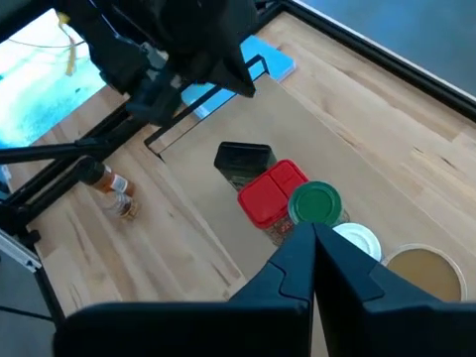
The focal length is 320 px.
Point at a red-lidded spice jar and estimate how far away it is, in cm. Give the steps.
Location: (264, 194)
Edges: (254, 224), (303, 174)
Size in the image = √((303 - 254)² + (224 - 174)²) = 70 px
Physical size ≈ 6.6 cm
Distance from the camera = focal length × physical size / size in the image = 320 × 6.6 / 70 = 30.2 cm
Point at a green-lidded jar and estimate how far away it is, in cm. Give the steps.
Location: (314, 203)
Edges: (289, 201), (342, 205)
Size in the image = √((342 - 289)² + (205 - 201)²) = 53 px
Physical size ≈ 4.4 cm
Distance from the camera = focal length × physical size / size in the image = 320 × 4.4 / 53 = 26.6 cm
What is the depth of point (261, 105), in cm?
45.7
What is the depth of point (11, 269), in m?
1.43
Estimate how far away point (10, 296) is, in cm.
137.9
